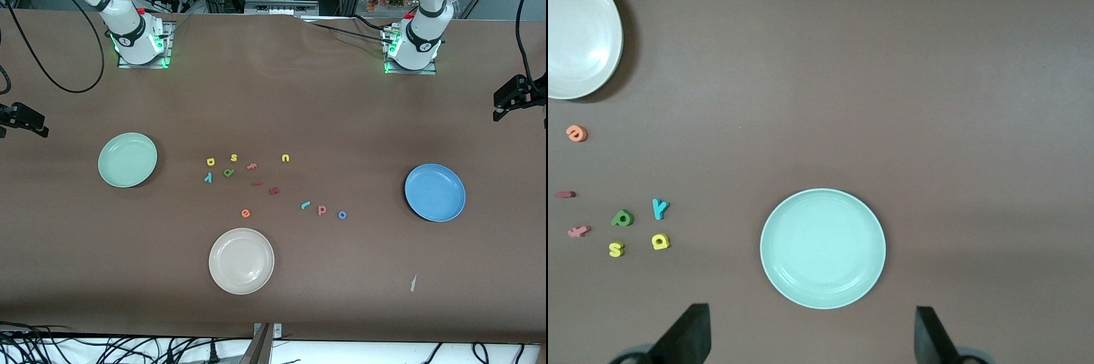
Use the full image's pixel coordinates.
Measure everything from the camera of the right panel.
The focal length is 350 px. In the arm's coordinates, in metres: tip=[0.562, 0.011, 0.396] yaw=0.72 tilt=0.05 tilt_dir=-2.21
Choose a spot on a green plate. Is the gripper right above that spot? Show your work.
Green plate: pixel (823, 248)
Going straight down, the gripper lands at: (842, 195)
Offset right in the picture ~ -0.032 m
Offset up in the picture ~ -0.092 m
Picture right, in the arm's axes = (cos(yaw), sin(yaw)) = (cos(0.72), sin(0.72)) = (0.752, 0.659)
Picture up, in the arm's axes = (-sin(yaw), cos(yaw)) = (-0.659, 0.752)
Move = offset right * picture right + offset up * picture up = -0.032 * (0.752, 0.659) + (-0.092) * (-0.659, 0.752) = (0.037, -0.090) m
Target = tip + move = (0.562, 0.011) + (0.037, -0.090) = (0.599, -0.079) m
Length of the move = sqrt(0.037**2 + (-0.090)**2) = 0.097 m
Lined up (within 0.02 m)? 0.097 >= 0.02, so no
